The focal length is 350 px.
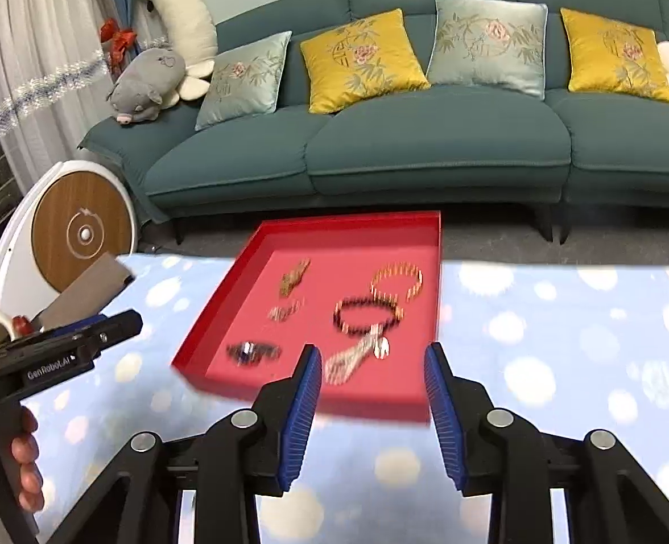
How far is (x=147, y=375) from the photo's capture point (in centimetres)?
36.0

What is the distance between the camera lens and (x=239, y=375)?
334 mm

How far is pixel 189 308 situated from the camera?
436 mm

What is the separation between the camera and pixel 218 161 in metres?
1.02

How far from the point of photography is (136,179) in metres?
1.16

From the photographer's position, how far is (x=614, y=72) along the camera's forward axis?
0.70 meters

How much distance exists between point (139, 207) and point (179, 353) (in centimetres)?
117.5

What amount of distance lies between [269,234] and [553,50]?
3.831 feet

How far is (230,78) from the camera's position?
1.21 m

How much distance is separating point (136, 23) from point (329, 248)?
6.297ft

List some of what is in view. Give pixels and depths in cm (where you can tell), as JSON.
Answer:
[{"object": "red tray", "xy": [212, 330], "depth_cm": 36.1}, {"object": "pale chain", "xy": [349, 361]}, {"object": "dark bead bracelet", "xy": [363, 318]}, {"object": "silver watch", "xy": [253, 353], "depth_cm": 33.8}, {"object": "gold bracelet", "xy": [397, 279]}]

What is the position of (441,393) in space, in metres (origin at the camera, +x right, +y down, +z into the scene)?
(0.027, 0.032, 0.084)

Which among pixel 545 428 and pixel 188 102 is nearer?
pixel 545 428

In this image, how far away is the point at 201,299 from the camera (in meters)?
0.44

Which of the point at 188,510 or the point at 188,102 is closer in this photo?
the point at 188,510

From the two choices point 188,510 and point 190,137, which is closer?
point 188,510

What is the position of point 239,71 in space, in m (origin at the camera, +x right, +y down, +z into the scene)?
(-0.398, -0.785, 1.192)

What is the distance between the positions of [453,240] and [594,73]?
0.75m
